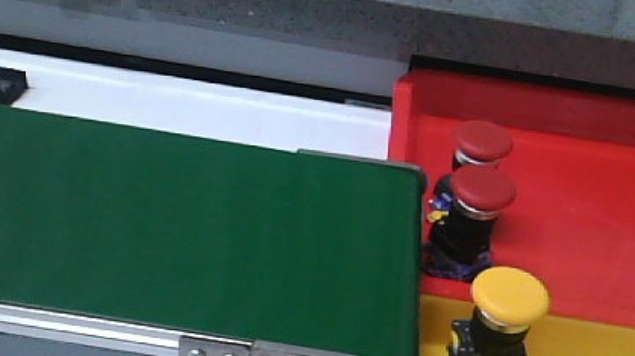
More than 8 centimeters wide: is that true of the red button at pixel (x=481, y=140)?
No.
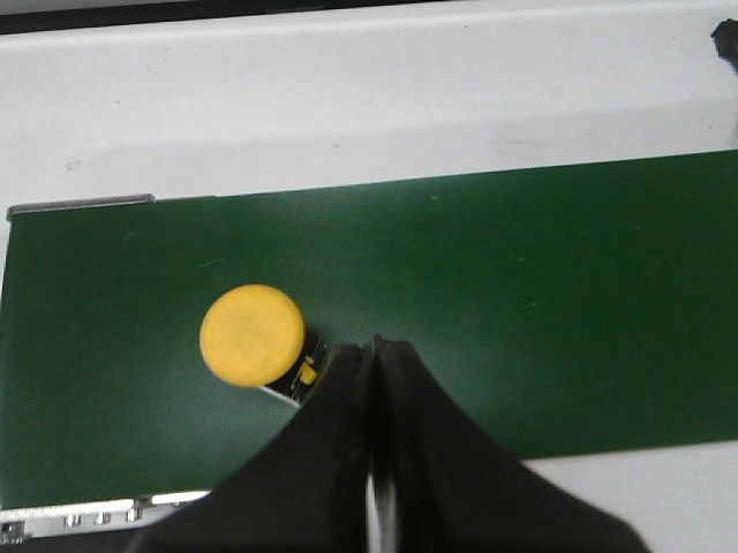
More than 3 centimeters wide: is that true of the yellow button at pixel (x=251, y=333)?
Yes.
